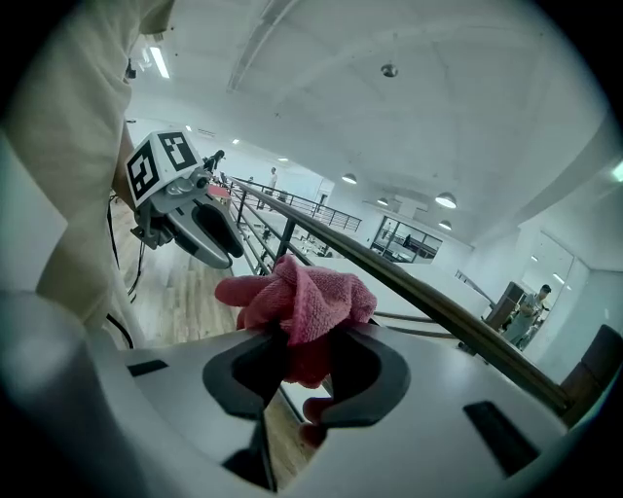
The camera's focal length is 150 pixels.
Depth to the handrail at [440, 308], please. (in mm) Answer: 331 millimeters
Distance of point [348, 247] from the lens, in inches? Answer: 23.5 inches
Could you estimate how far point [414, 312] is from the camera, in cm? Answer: 153.6 centimeters
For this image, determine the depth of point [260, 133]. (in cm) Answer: 426.6 centimeters
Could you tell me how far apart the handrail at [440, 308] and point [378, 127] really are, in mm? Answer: 4664 millimeters
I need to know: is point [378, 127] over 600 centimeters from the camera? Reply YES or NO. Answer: NO
